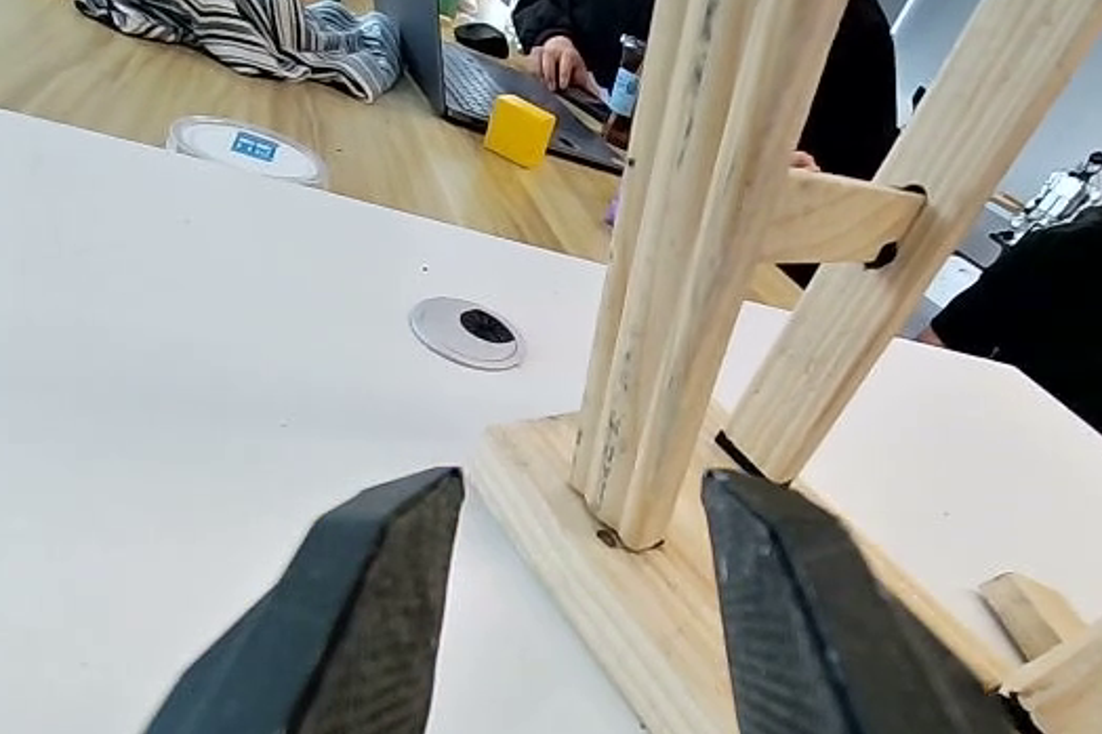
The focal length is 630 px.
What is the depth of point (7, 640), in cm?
14.6
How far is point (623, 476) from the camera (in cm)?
20.1
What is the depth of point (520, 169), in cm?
64.8
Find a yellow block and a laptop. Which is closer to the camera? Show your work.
Yellow block: at (520, 129), depth ≈ 64.4 cm
Laptop: at (446, 87), depth ≈ 72.1 cm
Depths: 64.4 < 72.1
Closer: yellow block
